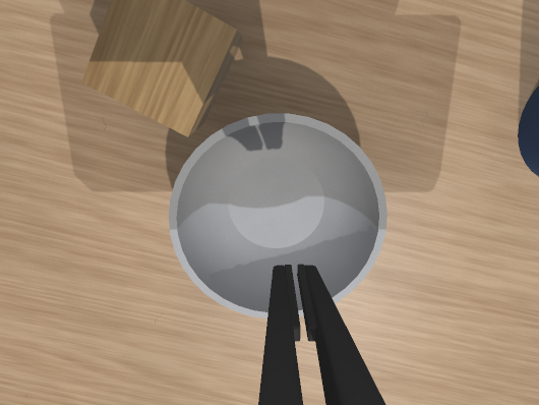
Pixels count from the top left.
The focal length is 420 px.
Distance and direction, both horizontal and vertical, from the gripper's aim to the block @ (161, 54)?
a: 4.2 cm to the right, then 6.5 cm down b: 4.2 cm to the left, then 6.5 cm down c: 4.2 cm to the left, then 6.5 cm up d: 4.2 cm to the right, then 6.5 cm up

c

Which one's closer to the fingers, point (491, 17) or the bowl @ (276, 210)?
a: point (491, 17) b: the bowl

b

find the forward offset of the block @ (161, 54) from the fingertips along the gripper's pointing direction

2.2 cm

how far left-right is point (488, 46) relative to the hand
a: 8.1 cm to the left b: 8.1 cm to the right

b

To aim the TCP right at point (488, 46), is that up or down in the image?
a: down b: up

b

